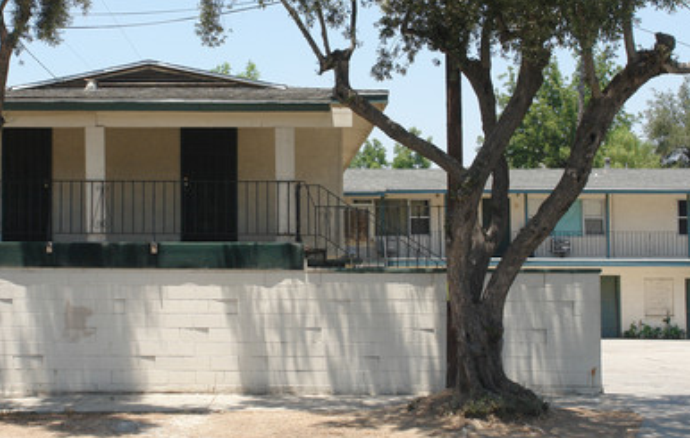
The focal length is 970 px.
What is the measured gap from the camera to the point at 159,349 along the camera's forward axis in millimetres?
14157

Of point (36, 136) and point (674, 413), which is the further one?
point (36, 136)

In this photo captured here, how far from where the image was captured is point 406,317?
14276mm

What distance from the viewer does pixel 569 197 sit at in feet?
37.9

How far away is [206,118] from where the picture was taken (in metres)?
14.8

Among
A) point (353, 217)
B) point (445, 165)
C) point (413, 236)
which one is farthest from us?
point (413, 236)

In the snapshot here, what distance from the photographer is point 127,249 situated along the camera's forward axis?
14.2 m

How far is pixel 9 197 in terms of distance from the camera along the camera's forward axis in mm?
16005

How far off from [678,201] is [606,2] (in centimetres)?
2620

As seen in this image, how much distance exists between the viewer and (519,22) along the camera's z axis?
11212mm

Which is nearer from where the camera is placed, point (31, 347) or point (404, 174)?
point (31, 347)

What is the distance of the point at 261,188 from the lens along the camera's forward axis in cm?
1650

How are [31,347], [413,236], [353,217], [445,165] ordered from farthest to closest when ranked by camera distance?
[413,236]
[353,217]
[31,347]
[445,165]

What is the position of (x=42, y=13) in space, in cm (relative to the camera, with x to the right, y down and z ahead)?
(-407, -276, 1269)

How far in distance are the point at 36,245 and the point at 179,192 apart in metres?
2.95

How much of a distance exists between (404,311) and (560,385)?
2525 mm

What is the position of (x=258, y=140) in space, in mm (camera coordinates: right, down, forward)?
(-1513, -1372, 16782)

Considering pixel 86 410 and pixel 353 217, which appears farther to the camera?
pixel 353 217

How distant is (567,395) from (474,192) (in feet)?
13.8

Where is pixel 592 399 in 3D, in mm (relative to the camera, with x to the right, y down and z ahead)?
(3512, 2567, 14124)

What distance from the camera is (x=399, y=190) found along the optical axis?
33.3 m

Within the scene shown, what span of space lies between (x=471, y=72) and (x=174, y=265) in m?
5.16

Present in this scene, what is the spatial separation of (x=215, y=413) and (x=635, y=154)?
3866 cm
